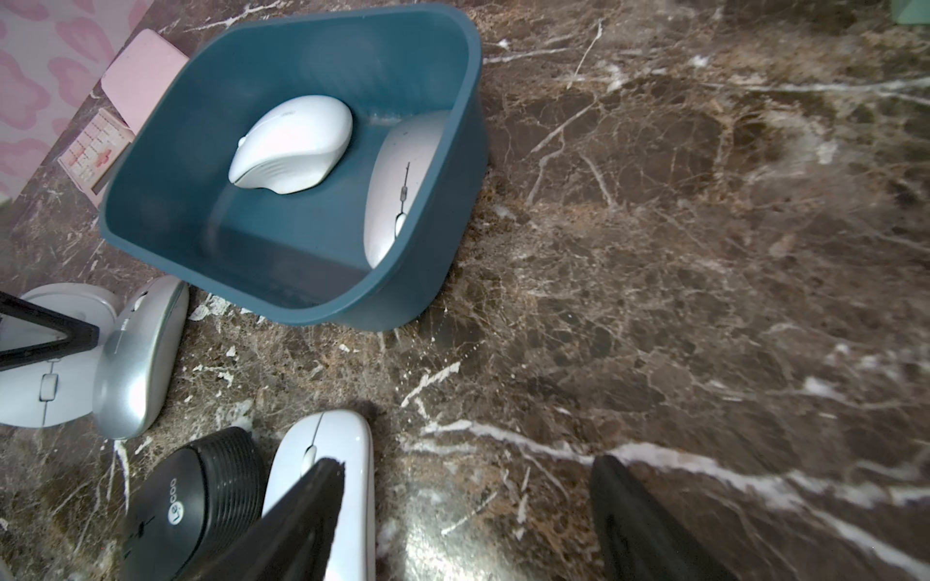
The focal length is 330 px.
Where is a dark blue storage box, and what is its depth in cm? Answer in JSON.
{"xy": [272, 251], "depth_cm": 24.2}
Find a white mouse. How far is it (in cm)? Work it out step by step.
Location: (411, 142)
Opposite edges: (364, 252), (422, 114)
Size in pixels = √((422 - 364)² + (252 - 114)²) = 150 px
True size ≈ 9.1 cm
Distance from the camera = focal length × true size / size in pixels = 330 × 9.1 / 150 = 20.0 cm
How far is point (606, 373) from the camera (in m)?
0.148
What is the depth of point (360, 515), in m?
0.143
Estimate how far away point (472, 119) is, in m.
0.160
